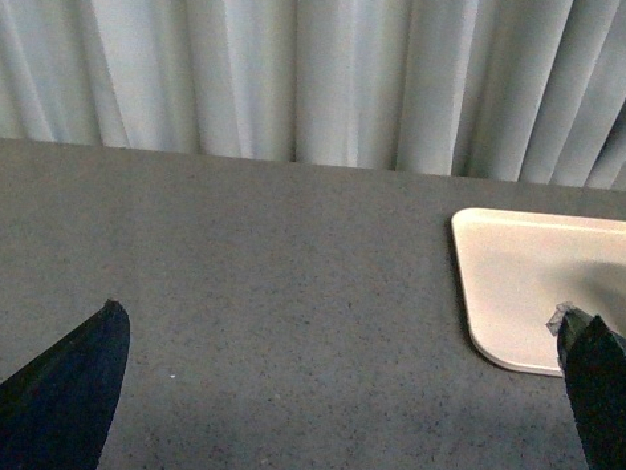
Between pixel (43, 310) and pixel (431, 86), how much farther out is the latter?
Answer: 16.8 cm
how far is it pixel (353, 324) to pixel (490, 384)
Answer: 11.5 cm
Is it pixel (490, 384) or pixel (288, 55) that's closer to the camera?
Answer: pixel (490, 384)
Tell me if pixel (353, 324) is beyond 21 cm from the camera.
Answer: yes
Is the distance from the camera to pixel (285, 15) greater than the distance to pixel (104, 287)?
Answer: yes
